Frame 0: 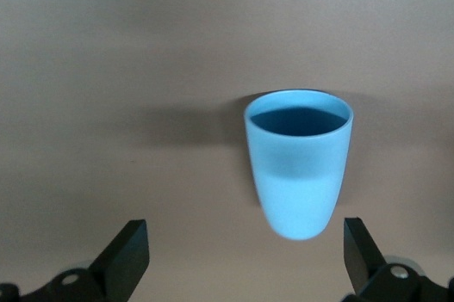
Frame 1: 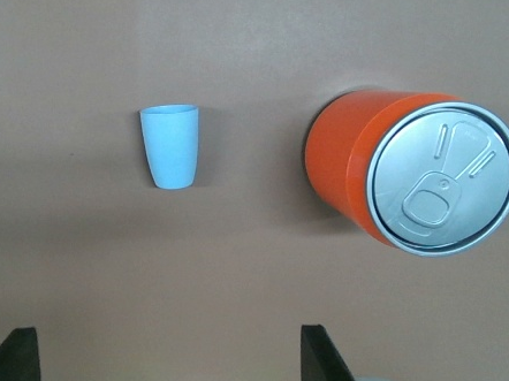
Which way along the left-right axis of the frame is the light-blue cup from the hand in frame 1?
Left
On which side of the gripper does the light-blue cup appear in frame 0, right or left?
Right
